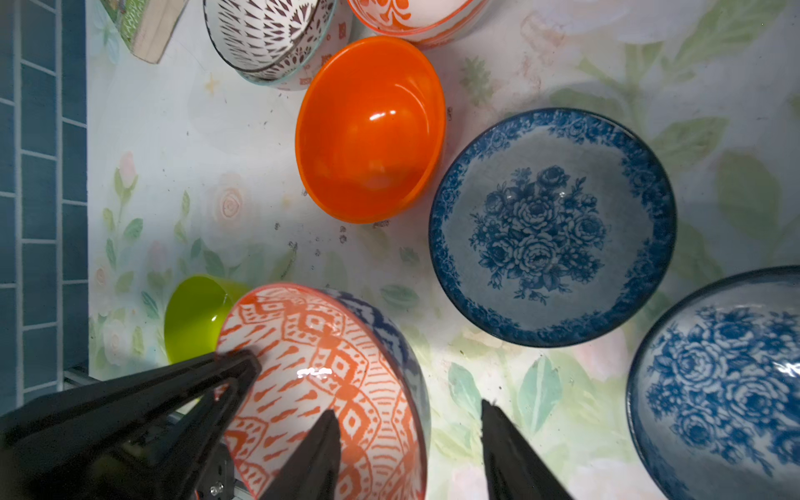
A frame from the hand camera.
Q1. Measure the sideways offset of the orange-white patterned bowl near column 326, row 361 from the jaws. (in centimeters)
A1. Something like 4.3 centimeters to the left.

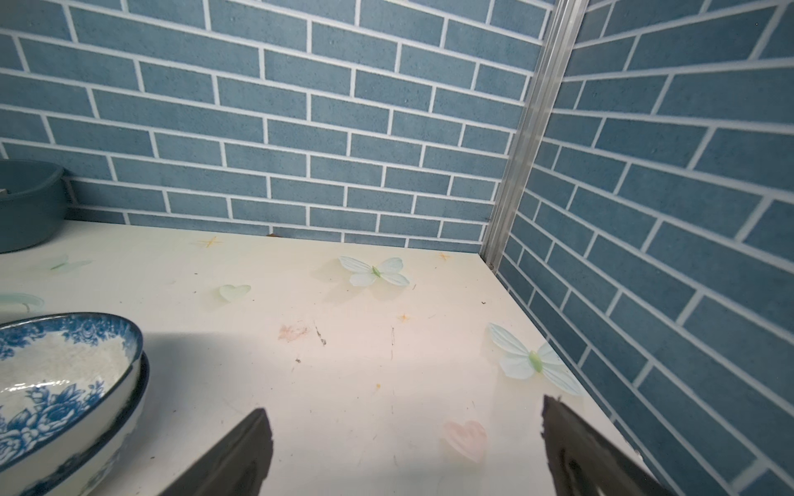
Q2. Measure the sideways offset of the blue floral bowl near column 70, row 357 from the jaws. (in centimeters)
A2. Something like 22.2 centimeters to the left.

